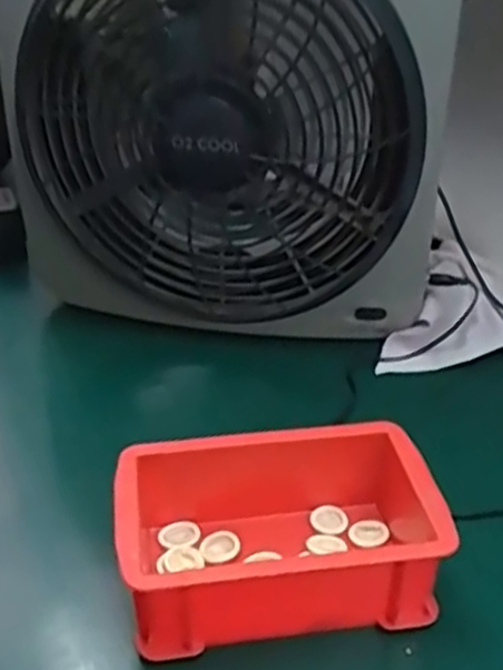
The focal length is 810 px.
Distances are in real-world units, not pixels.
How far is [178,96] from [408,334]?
232mm

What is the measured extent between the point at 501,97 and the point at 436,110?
17.5 centimetres

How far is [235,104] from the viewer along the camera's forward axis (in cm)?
52.4

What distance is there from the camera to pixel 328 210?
0.546 meters

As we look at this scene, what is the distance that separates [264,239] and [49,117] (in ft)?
0.561

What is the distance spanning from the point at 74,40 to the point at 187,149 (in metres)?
0.105

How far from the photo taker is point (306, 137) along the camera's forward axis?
520 millimetres

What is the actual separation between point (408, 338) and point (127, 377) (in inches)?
10.20

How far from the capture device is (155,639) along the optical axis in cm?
35.6

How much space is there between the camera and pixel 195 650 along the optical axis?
363mm

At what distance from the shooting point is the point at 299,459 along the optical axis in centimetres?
42.6

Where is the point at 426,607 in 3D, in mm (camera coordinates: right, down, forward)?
(82, 128, 375)

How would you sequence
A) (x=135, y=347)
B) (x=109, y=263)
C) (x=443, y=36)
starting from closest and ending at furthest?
(x=443, y=36) < (x=109, y=263) < (x=135, y=347)

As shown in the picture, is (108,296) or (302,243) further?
(108,296)

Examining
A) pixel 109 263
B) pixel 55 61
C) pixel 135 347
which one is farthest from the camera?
pixel 135 347

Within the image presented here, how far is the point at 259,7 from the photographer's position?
1.657 ft

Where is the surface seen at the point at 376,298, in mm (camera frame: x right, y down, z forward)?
(90, -26, 582)

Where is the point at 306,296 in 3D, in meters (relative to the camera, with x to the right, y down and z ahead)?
(0.041, -0.028, 0.603)

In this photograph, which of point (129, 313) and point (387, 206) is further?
point (129, 313)

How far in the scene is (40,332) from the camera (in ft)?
2.314

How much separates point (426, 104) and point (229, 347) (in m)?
0.238

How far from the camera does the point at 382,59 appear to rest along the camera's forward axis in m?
0.510

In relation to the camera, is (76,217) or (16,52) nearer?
(16,52)
